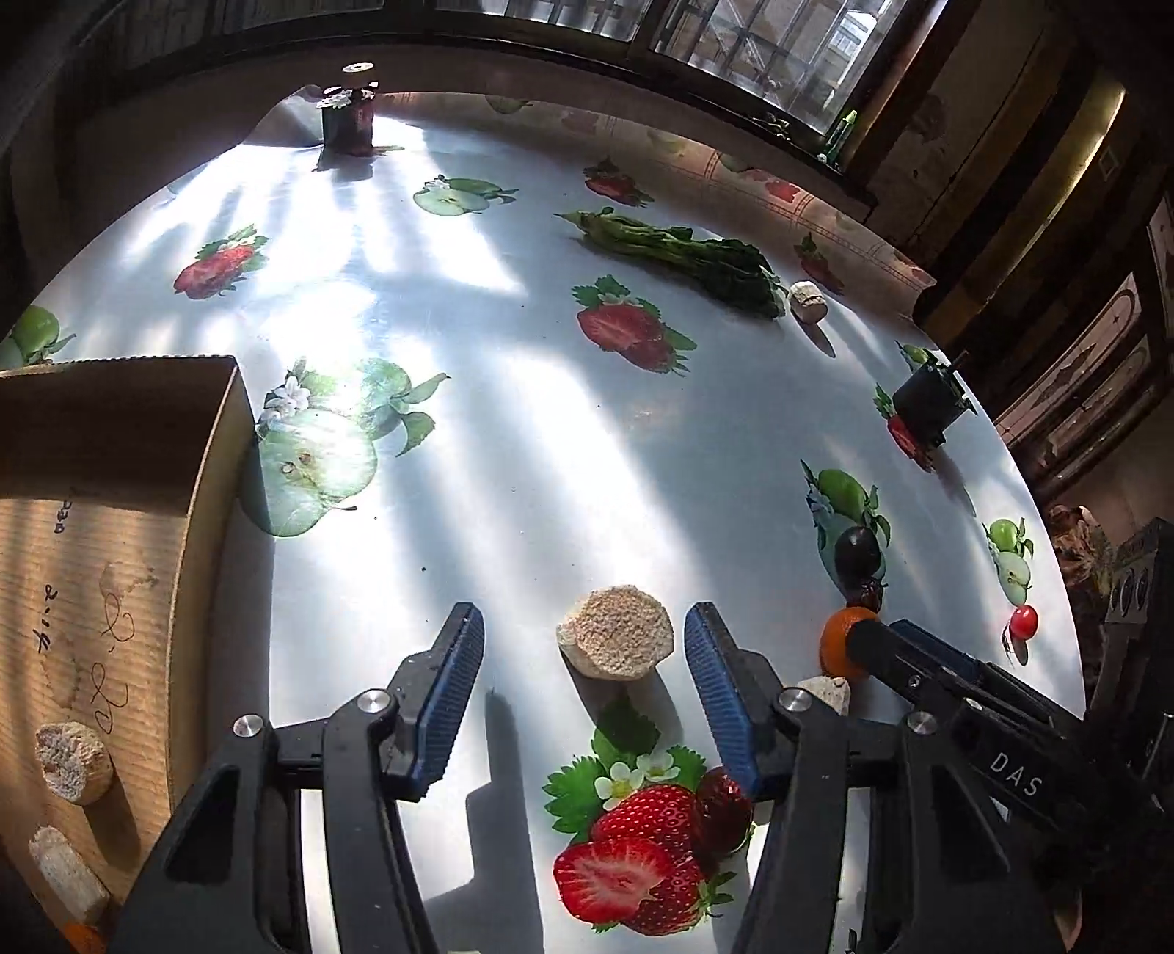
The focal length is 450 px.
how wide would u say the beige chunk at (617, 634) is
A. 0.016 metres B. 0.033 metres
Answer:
B
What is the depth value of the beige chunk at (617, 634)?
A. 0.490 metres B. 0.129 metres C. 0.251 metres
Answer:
B
